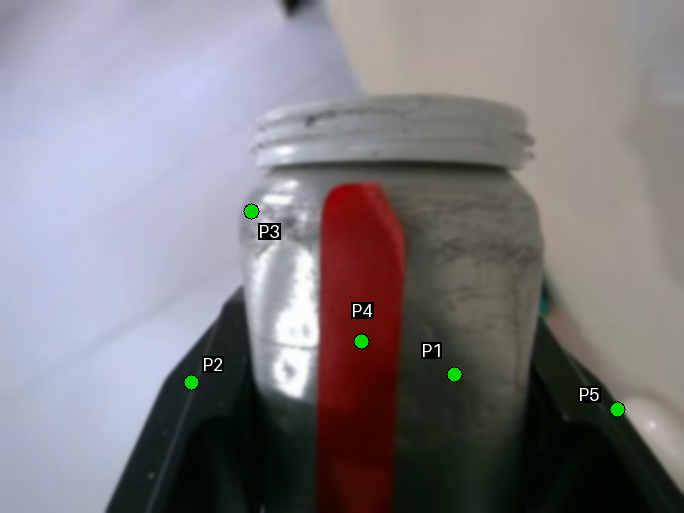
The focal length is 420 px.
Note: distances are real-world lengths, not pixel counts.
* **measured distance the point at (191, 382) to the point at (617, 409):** 6cm.
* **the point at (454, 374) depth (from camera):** 6cm.
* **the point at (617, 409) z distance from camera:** 6cm.
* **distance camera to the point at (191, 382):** 6cm.
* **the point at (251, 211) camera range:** 6cm.
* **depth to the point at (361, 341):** 6cm.
